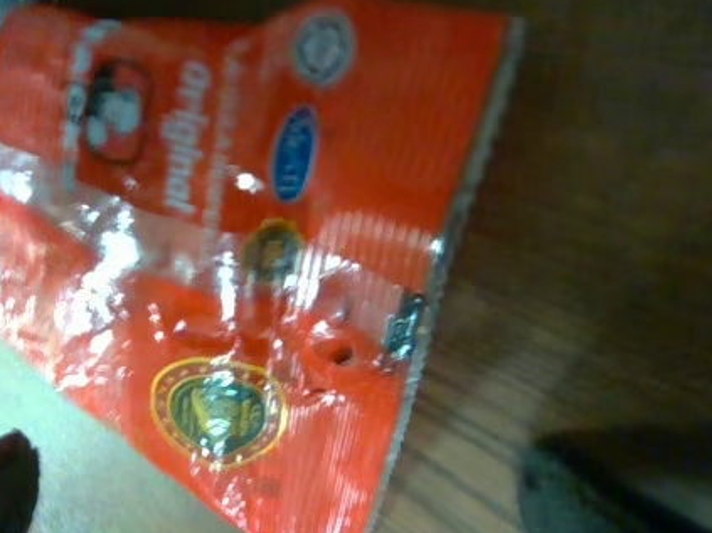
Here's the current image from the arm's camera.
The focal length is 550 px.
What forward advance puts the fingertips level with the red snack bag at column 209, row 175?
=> approx. 1.5cm
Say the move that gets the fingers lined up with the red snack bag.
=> 1.1cm to the left; 4.7cm up
